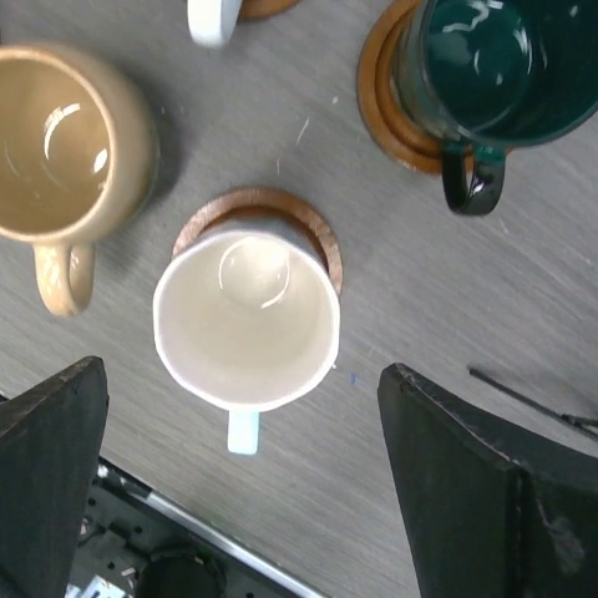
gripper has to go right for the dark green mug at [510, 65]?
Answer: Yes.
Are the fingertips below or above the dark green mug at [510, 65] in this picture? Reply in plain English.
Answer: In the picture, the fingertips are below the dark green mug at [510, 65].
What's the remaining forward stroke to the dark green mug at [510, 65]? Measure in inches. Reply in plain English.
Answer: The forward distance from the fingertips along the gripper's pointing direction to the dark green mug at [510, 65] is 8.4 in.
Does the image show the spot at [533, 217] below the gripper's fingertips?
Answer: No.
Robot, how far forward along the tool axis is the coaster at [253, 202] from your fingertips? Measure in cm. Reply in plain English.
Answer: The coaster at [253, 202] lies ahead of the gripper tips, along the gripper axis, by 17.8 cm.
